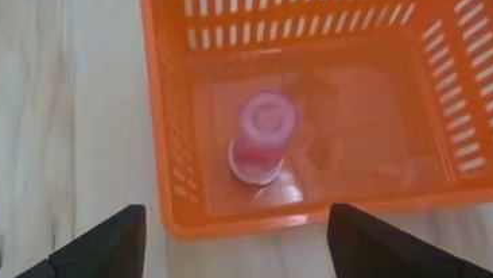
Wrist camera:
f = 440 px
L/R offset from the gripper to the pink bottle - 1.6 cm right
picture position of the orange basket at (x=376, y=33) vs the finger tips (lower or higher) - higher
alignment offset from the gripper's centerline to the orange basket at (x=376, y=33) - 8.5 cm right, 3.0 cm up
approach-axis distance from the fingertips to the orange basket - 14.3 cm
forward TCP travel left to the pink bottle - 6.0 cm
